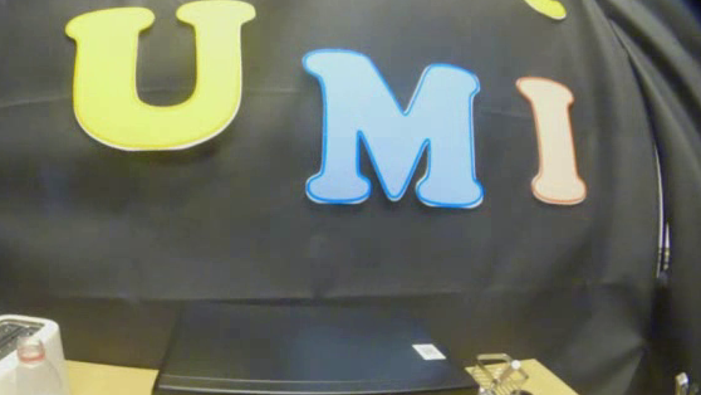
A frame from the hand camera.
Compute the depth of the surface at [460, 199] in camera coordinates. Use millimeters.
817
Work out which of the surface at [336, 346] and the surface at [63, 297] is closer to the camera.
surface at [336, 346]
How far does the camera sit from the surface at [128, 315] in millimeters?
625
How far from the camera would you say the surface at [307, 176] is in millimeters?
734
